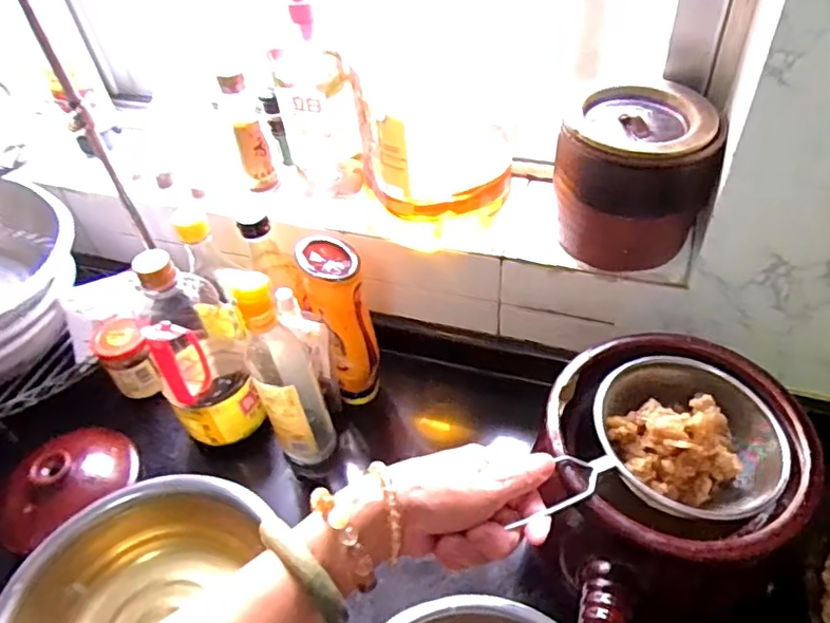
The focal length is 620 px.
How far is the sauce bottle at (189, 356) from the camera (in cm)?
63.8
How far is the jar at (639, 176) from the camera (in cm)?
62.1
